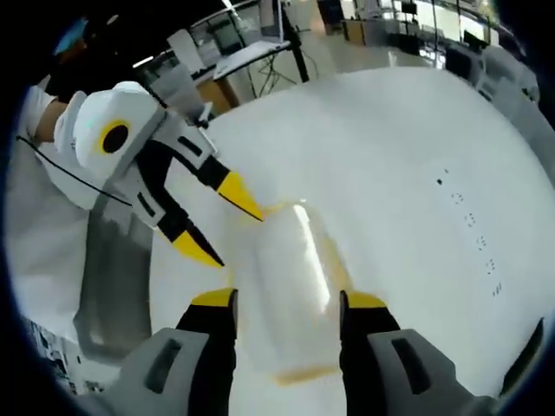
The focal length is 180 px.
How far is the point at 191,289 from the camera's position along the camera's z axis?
0.845ft

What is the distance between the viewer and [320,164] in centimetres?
30.3

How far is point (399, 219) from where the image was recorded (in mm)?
217

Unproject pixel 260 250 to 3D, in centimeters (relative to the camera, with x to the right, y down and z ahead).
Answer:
(-3.5, 5.7, 25.9)

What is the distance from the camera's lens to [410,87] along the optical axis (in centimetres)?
36.4

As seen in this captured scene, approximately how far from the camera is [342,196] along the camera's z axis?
261mm

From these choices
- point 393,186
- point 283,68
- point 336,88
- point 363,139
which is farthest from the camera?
point 283,68

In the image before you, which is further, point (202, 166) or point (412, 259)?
point (412, 259)

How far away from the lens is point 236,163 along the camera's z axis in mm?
372

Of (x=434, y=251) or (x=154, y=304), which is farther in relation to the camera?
(x=154, y=304)

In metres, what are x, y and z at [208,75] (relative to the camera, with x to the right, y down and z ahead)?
(-0.718, -1.269, 1.264)

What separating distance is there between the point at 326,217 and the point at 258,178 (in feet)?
0.48

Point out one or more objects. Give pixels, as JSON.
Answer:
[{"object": "latches", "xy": [299, 373]}]

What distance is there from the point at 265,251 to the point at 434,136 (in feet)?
1.29

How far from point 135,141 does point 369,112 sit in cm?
42.5

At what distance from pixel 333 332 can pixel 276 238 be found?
150 millimetres

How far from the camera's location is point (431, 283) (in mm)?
163

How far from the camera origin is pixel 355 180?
0.27 metres
